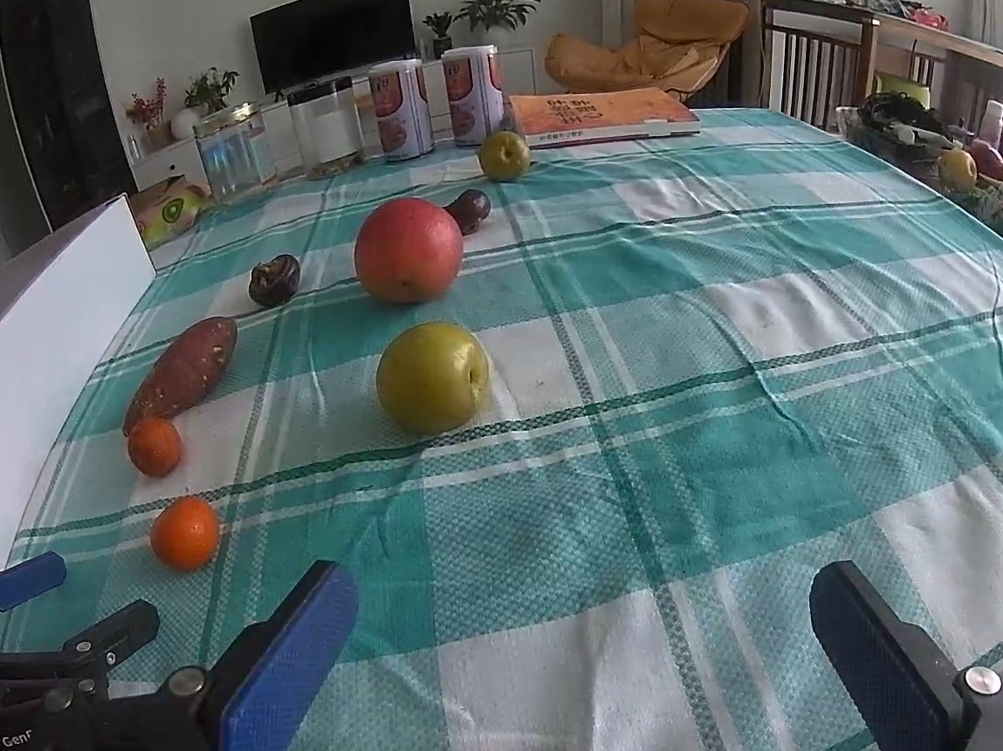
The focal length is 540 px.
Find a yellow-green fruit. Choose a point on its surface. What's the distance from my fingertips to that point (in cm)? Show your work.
Where the fingertips would meet: at (586, 558), depth ≈ 12.9 cm
Yellow-green fruit: at (434, 371), depth ≈ 21.4 cm
Forward = object depth - fingertip depth = 21.4 - 12.9 = 8.5 cm
Right of the fingertips ≈ -6.1 cm
Down from the fingertips ≈ -5.2 cm
Total distance = √(forward² + right² + down²) = √(8.5² + (-6.1)² + (-5.2)²) = 11.7 cm
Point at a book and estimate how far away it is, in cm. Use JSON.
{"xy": [565, 119], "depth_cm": 54.2}
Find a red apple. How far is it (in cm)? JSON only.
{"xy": [409, 241], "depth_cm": 28.0}
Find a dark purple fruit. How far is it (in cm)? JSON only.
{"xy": [274, 280], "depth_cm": 32.7}
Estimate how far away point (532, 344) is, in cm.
28.0
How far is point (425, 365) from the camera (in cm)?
21.4
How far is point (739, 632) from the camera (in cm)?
16.3
